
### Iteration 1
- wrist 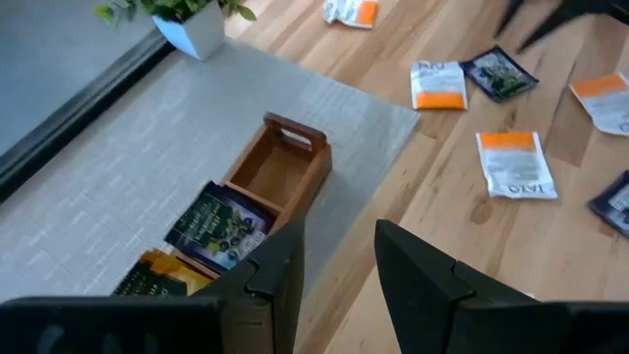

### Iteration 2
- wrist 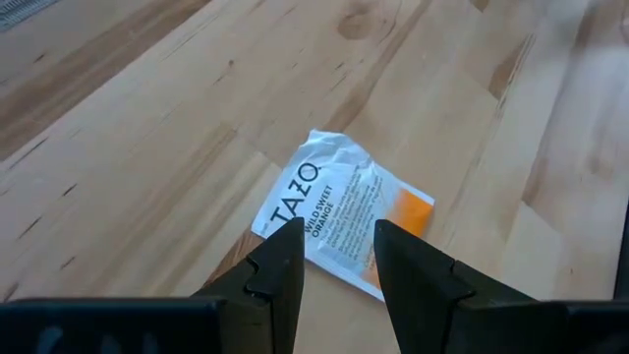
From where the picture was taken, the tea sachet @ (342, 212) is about 15.8 cm away.
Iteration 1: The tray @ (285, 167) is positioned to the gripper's left.
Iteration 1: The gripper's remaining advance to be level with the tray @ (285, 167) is 24.7 cm.
